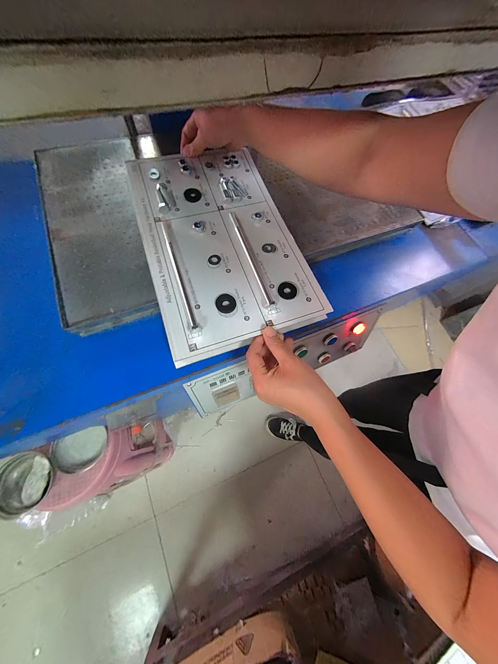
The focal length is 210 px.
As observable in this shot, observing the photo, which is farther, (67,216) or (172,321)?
(67,216)

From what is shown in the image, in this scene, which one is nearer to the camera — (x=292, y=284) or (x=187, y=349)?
(x=187, y=349)

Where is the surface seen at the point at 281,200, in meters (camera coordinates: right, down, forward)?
(0.068, -0.272, 0.444)

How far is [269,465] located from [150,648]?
81.9 cm

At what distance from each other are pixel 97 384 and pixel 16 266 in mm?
264

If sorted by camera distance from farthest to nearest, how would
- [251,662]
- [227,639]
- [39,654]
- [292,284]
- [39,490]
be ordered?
[39,654] > [227,639] > [251,662] > [39,490] > [292,284]

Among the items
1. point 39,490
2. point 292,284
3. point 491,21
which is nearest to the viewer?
point 491,21

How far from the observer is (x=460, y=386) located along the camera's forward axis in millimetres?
242

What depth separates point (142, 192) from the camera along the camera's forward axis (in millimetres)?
390

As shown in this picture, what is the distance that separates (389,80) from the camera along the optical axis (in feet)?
0.51

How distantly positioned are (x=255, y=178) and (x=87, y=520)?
4.969 ft

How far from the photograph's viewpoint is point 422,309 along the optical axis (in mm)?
1602

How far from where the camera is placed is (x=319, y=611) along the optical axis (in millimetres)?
911

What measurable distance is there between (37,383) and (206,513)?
112.6 cm

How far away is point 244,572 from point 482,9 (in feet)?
5.23

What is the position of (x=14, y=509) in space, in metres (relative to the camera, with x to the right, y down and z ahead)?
(-0.644, 0.488, 0.588)

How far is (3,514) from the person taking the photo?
58.4 cm

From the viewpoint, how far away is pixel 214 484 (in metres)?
1.12

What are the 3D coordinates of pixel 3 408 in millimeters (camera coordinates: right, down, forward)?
(-348, 109, 304)

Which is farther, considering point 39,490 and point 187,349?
point 39,490

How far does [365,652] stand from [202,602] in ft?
2.24

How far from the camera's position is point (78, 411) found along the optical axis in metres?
0.31

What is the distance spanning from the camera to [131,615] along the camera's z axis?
932mm
